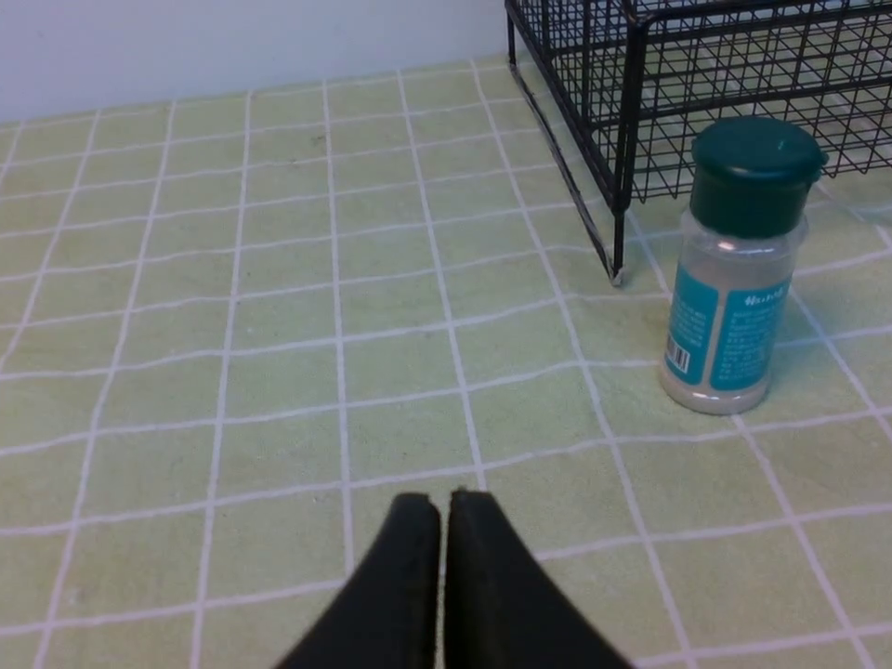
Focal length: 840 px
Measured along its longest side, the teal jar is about 0.104 m.
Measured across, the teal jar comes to 0.035 m.
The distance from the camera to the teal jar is 0.249 m.
